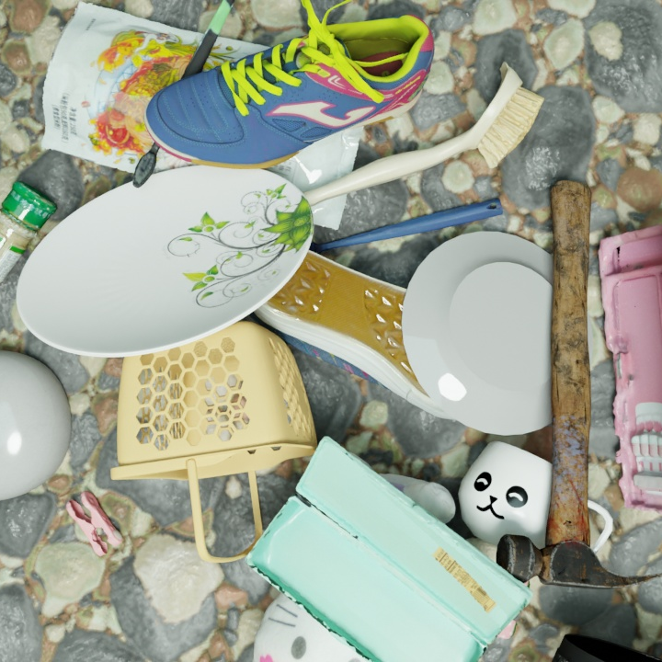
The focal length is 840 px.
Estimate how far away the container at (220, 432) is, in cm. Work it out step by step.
Edges: (228, 326), (228, 562)
Physical size ≈ 18.3 cm
Apparent size = 562 - 326 = 236 px
Depth = focal length * physical size / apparent size = 840 * 18.3 / 236 = 65.1 cm
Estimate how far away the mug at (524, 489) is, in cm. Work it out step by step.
Edges: (465, 475), (604, 544)
Physical size ≈ 12.4 cm
Apparent size = sqrt((604 - 465)^2 + (544 - 475)^2) = 155 px
Depth = focal length * physical size / apparent size = 840 * 12.4 / 155 = 67.2 cm
